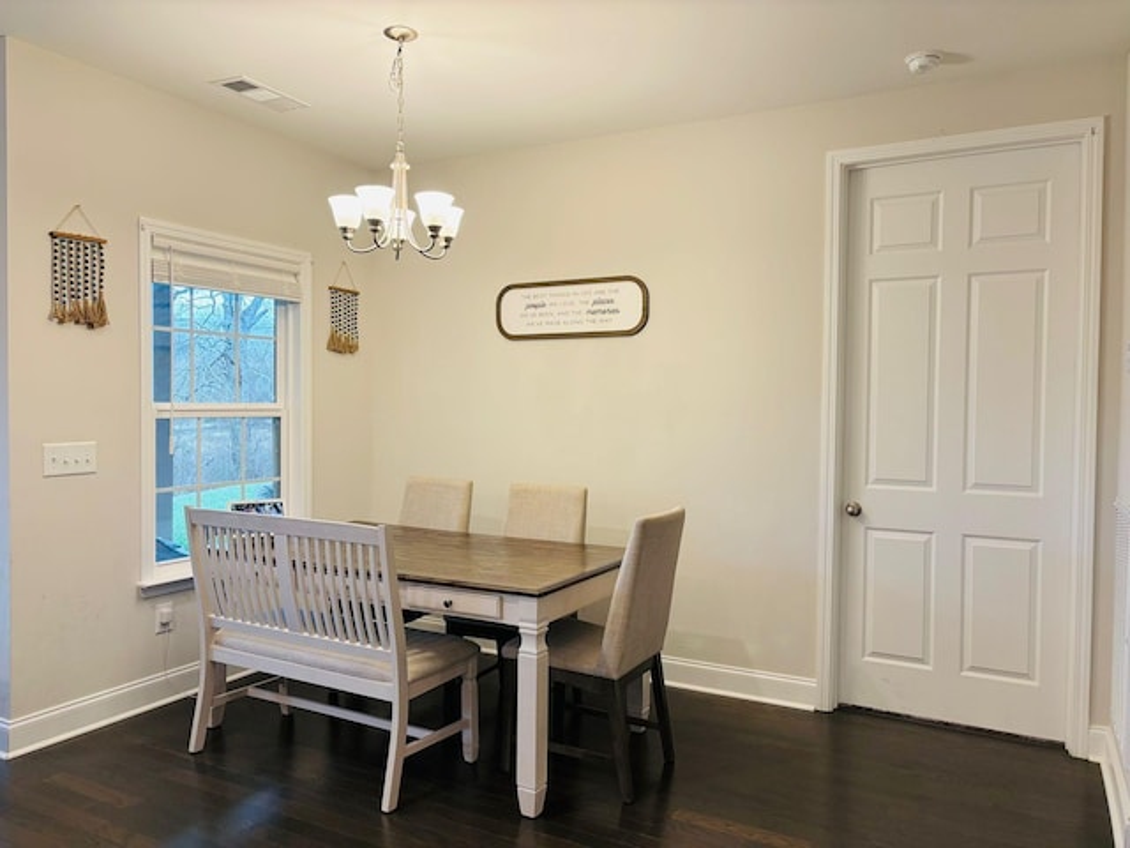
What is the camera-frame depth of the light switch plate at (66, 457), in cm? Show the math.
Opposite edges: (42, 460), (97, 458)
Actual span across the view: about 20.6 cm
Span in pixels = sqrt((97 - 42)^2 + (460 - 458)^2) = 55 px
Focal length: about 830 px
Distance from the camera = focal length * actual span / span in pixels = 830 * 20.6 / 55 = 310.9 cm
